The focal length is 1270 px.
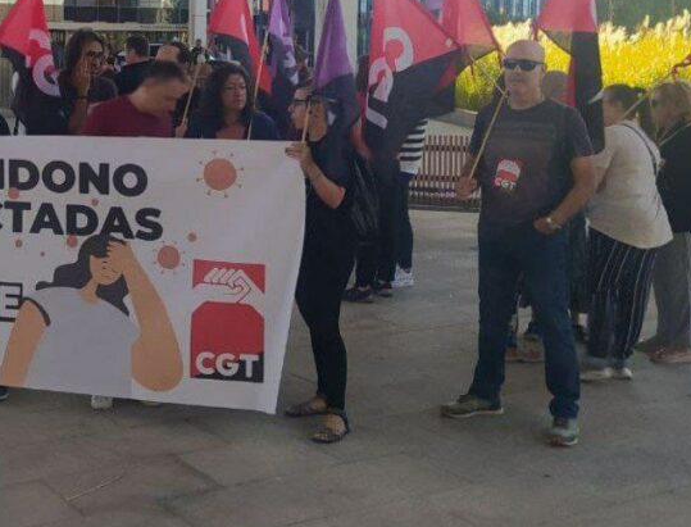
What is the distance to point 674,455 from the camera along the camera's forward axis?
21.8ft

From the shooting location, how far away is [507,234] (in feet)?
22.1

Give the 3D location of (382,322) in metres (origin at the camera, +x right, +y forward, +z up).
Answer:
(0.27, 9.38, -0.43)

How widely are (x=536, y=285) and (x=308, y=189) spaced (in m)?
1.28

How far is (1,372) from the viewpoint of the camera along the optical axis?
6.60m

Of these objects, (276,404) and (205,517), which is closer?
(205,517)

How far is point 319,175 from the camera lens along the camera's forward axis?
6362 millimetres

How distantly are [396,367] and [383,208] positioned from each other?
2342 millimetres

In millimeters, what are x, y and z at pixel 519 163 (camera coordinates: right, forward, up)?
(893, 6648, 517)

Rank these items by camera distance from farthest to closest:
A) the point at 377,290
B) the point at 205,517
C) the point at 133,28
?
1. the point at 133,28
2. the point at 377,290
3. the point at 205,517

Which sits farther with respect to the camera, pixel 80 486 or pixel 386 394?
pixel 386 394

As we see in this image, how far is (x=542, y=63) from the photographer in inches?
265

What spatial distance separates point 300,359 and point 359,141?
5.00 ft

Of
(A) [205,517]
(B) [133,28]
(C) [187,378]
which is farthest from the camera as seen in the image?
(B) [133,28]

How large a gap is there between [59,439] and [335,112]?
7.28ft

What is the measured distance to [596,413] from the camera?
739 centimetres

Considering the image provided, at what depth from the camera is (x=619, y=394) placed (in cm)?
781

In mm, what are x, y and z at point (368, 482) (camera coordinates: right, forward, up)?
(103, 6020, -1017)

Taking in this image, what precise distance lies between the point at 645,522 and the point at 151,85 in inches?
131

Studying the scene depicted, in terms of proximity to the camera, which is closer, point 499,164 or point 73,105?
point 499,164

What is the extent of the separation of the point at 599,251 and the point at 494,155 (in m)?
1.54

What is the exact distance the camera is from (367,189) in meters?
8.23

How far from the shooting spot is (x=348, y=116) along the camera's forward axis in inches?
268
